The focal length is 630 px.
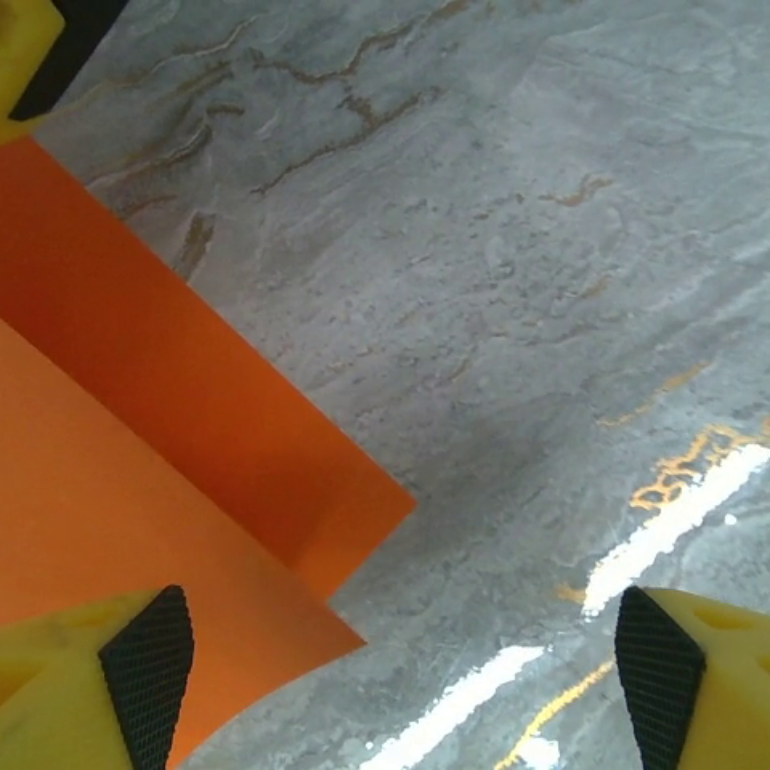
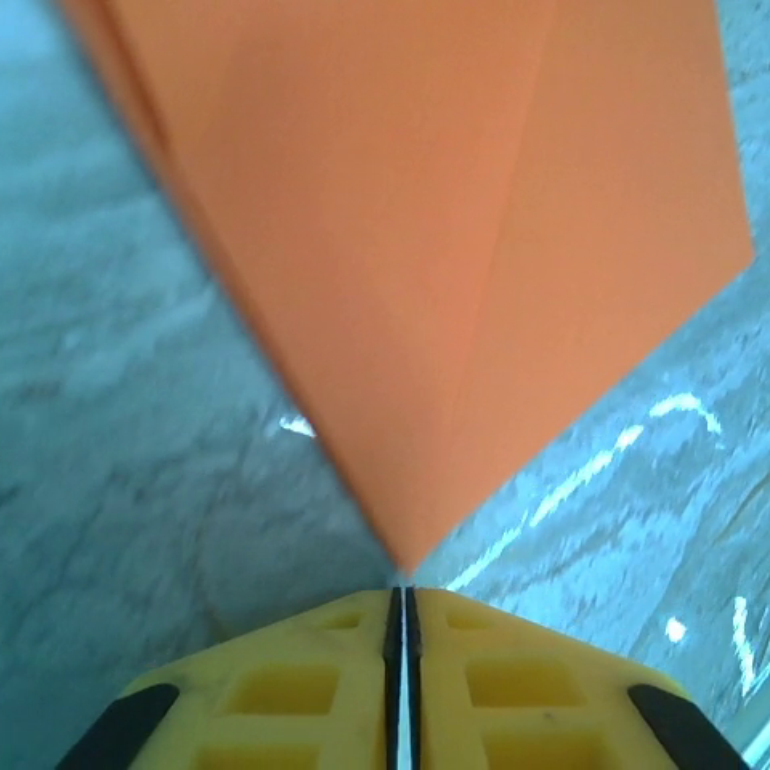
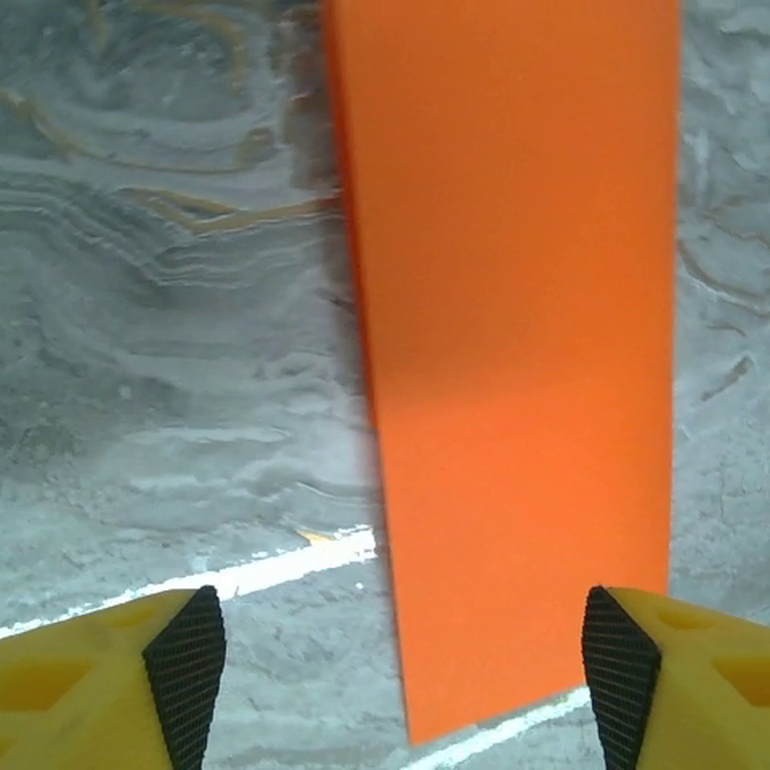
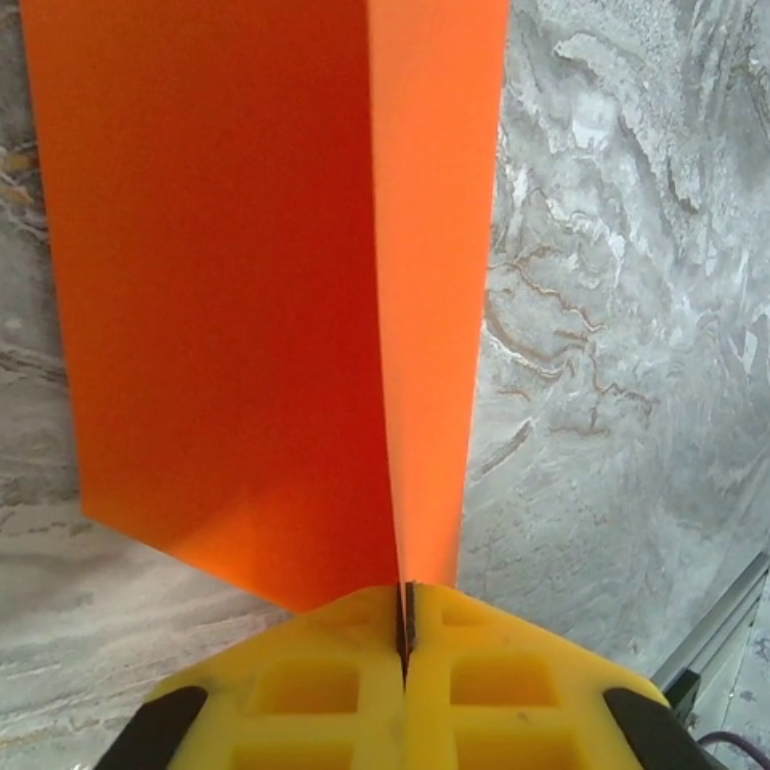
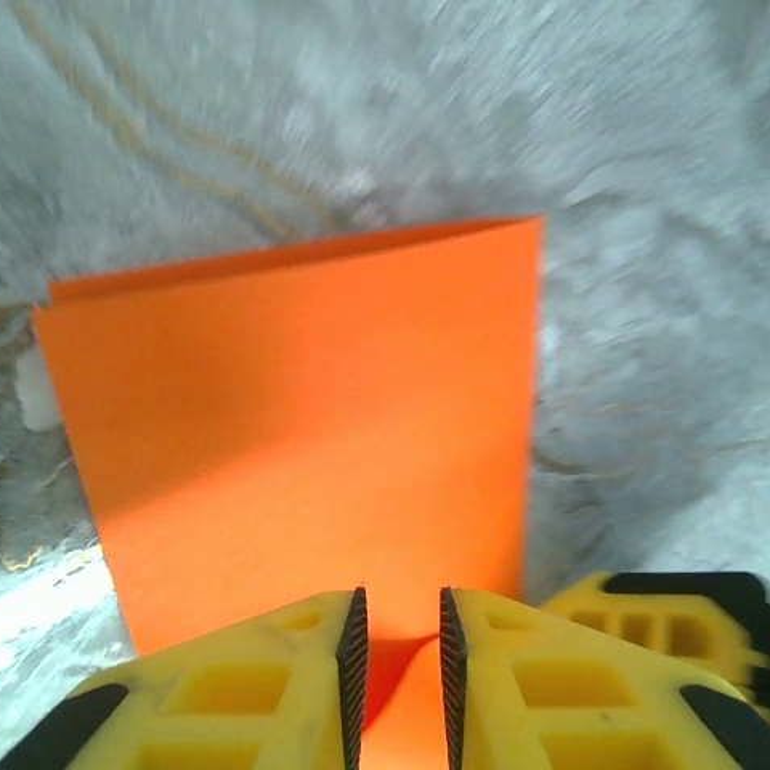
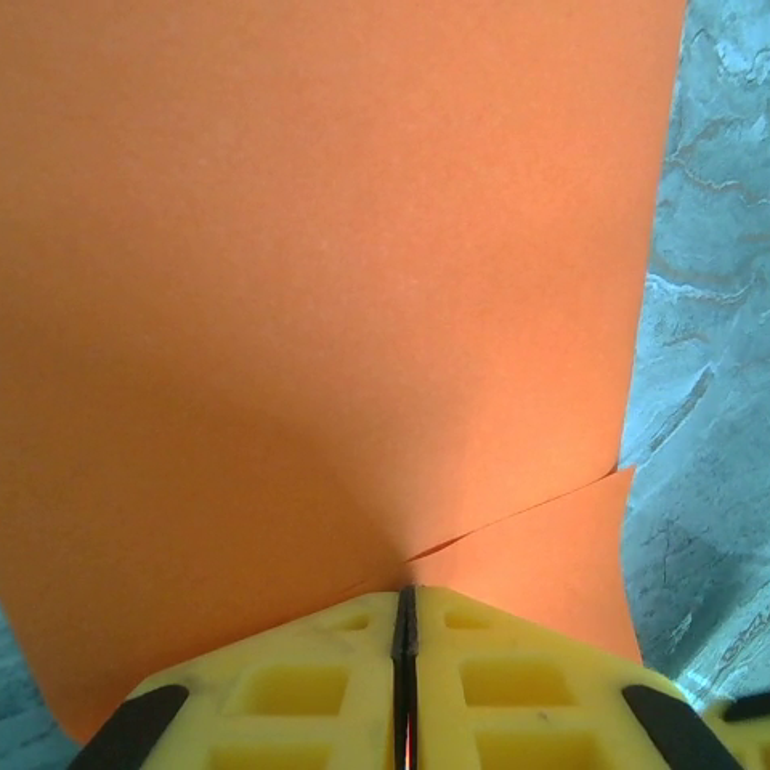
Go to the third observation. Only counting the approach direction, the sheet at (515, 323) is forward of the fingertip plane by 3.2 in.
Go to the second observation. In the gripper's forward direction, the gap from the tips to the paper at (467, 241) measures 0.7 in.
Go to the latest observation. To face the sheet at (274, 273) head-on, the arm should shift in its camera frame up.
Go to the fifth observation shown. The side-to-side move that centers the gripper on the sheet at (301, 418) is 0.8 in left.
